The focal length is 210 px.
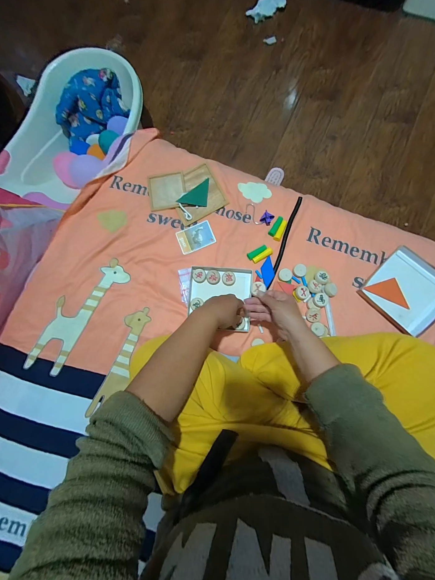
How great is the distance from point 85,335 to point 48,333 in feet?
0.364

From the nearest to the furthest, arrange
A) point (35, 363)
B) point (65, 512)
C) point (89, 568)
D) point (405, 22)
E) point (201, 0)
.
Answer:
1. point (89, 568)
2. point (65, 512)
3. point (35, 363)
4. point (405, 22)
5. point (201, 0)

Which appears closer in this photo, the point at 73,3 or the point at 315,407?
the point at 315,407

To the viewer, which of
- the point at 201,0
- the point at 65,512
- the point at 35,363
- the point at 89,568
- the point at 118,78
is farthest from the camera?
the point at 201,0

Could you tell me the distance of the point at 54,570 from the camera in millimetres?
171

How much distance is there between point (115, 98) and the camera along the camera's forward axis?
1026 mm

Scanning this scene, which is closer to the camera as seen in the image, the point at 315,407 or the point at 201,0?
the point at 315,407

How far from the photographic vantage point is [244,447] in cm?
37.8

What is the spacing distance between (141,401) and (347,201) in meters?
1.226

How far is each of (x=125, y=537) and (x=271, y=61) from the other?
185.2 centimetres

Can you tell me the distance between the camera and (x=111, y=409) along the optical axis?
267 millimetres

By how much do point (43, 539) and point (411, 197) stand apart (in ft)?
5.091

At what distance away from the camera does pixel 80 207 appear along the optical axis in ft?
2.017

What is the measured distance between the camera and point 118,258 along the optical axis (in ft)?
1.981

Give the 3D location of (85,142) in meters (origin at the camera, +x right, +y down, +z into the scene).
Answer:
(-0.691, -0.776, 1.104)

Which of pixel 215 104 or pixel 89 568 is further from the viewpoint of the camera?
pixel 215 104

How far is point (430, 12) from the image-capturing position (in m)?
1.084

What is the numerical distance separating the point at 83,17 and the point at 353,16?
1.583 m

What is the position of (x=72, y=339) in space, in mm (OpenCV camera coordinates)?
(-384, 132, 580)

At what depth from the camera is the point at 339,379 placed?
0.324 metres

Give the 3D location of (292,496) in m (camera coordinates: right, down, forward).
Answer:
(0.112, 0.306, 0.325)

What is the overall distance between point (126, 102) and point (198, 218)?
0.965 m

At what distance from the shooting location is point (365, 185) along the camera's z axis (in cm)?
103.8
